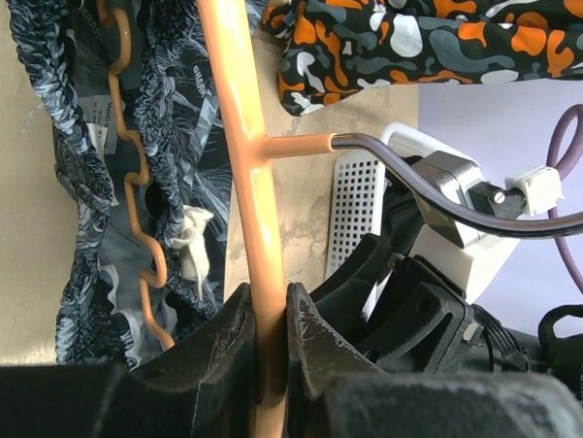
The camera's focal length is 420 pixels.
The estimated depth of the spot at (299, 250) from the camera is 556 millimeters.
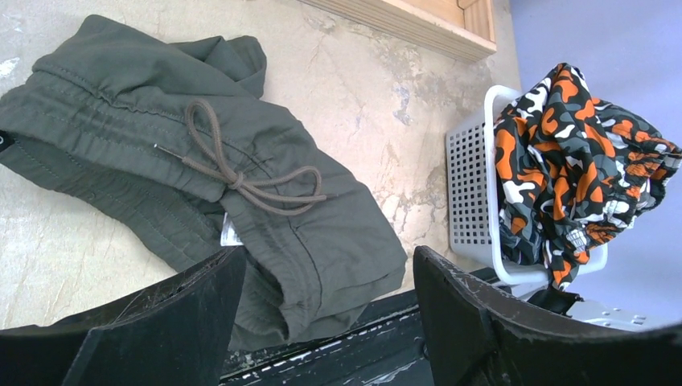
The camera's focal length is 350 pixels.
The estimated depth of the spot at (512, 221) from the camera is 412 millimeters.
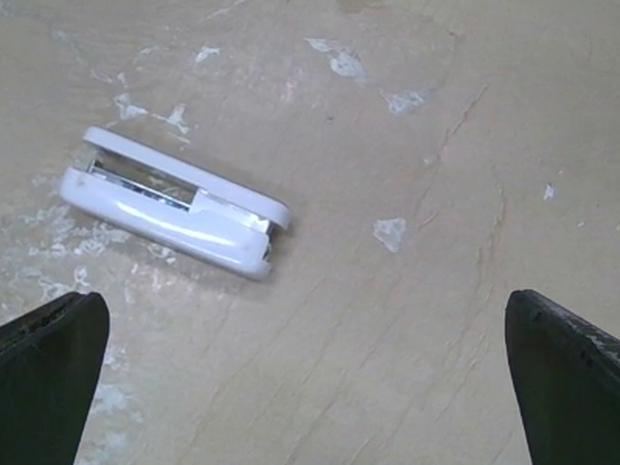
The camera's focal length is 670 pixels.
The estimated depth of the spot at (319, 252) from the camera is 332 millimeters.
